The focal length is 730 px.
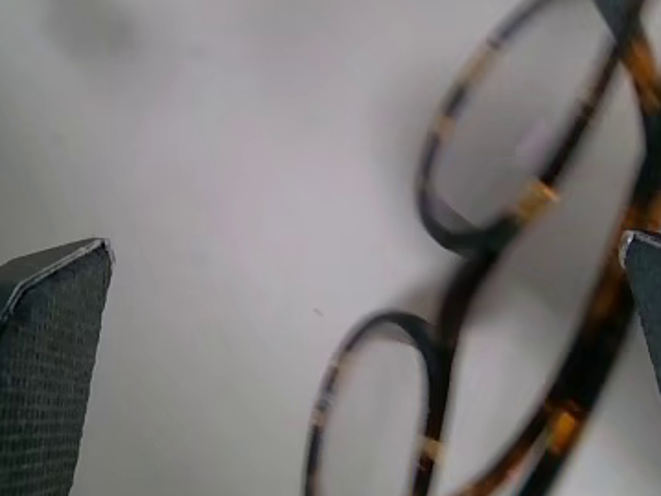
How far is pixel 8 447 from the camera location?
0.069 meters

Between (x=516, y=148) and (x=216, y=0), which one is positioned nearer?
(x=516, y=148)

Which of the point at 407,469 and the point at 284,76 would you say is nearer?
the point at 407,469

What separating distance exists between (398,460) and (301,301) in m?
0.036

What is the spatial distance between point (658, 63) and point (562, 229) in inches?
1.14

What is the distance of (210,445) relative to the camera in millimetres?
152

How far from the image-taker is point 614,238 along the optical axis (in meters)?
0.111

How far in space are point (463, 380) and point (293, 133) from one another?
64 millimetres

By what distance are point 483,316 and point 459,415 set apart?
1.7 centimetres

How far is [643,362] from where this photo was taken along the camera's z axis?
0.104 metres

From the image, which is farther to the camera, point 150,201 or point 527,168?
point 150,201

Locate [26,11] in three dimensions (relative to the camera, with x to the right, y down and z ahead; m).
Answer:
(-0.100, -0.078, 0.232)

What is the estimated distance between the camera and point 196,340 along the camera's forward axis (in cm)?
16.0

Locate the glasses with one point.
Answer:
(529, 131)

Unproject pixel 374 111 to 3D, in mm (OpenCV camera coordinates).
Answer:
(9, -27, 143)

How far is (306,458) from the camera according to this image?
0.138 m

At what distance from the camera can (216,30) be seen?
176 millimetres

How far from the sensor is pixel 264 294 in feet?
0.498
